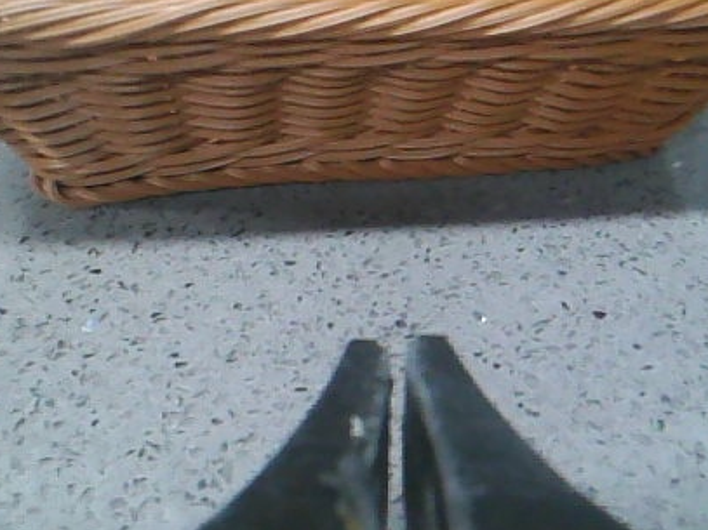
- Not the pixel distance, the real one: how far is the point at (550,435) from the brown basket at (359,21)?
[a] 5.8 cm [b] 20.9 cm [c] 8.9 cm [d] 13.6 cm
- [c]
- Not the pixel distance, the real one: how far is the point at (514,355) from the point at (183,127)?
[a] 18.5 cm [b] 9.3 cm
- [b]
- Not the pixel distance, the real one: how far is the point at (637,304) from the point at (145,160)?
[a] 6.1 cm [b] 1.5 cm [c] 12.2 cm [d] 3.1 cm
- [c]
